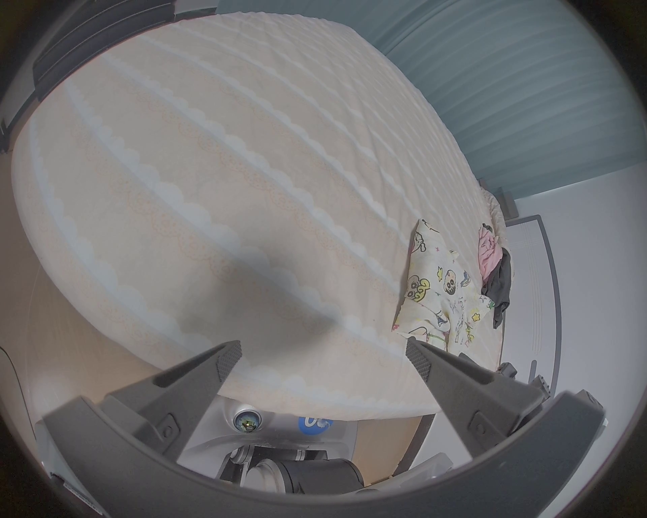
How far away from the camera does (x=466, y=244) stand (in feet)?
1.493

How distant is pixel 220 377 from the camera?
6.8 cm

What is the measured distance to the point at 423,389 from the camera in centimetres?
23.6

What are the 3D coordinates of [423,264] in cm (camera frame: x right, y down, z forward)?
(13.8, 0.7, 21.9)

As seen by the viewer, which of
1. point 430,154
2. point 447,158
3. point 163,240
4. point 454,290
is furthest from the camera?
point 447,158

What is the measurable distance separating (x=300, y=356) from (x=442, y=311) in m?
0.196

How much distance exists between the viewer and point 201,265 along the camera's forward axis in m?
0.111

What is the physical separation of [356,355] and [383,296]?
0.256ft

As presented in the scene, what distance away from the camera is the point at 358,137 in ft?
0.787

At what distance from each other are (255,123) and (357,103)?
0.241 m

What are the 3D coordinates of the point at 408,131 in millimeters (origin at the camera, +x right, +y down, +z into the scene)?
(228, -340, 371)

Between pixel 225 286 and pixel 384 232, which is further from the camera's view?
pixel 384 232

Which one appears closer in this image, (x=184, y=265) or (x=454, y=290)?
(x=184, y=265)

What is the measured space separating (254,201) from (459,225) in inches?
22.29

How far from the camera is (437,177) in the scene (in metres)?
0.410

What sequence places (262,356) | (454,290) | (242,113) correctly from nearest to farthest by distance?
(262,356), (242,113), (454,290)

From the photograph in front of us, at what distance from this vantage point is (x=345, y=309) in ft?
0.568

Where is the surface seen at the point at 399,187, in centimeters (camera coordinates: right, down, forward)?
(13.1, -12.3, 27.3)

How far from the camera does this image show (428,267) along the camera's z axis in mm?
214

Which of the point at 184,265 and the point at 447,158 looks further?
the point at 447,158

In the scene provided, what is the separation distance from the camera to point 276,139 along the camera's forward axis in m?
0.163

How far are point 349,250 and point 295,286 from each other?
0.074 meters

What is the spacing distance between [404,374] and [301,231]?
24.1 cm
